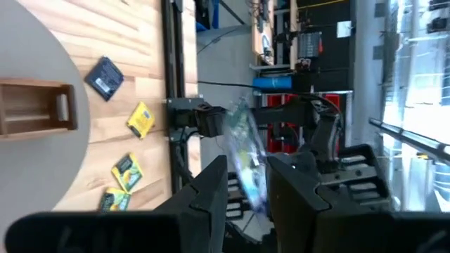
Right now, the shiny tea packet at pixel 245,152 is 0.022 m from the gripper tips.
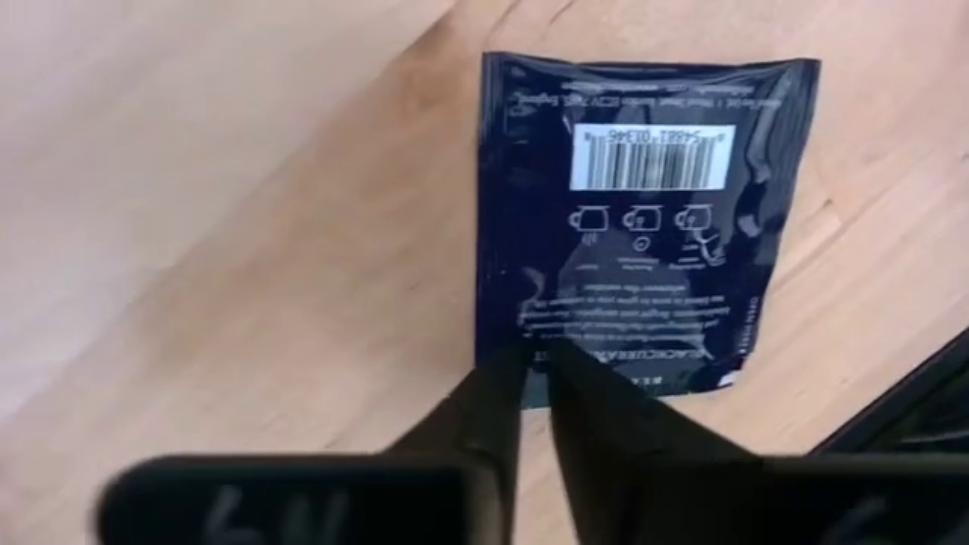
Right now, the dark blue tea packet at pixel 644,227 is 0.038 m from the gripper tips.
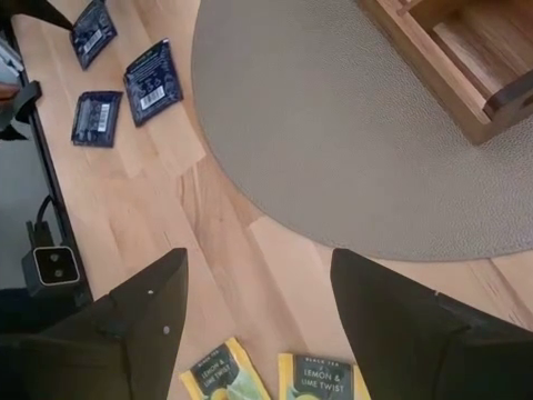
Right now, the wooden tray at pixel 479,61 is 0.213 m from the gripper tips.
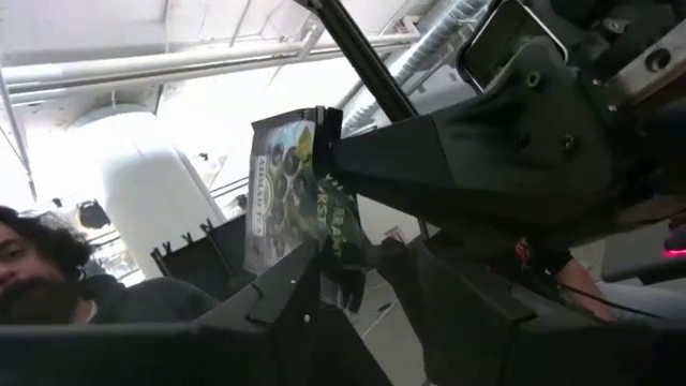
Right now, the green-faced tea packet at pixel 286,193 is 0.036 m from the gripper tips.
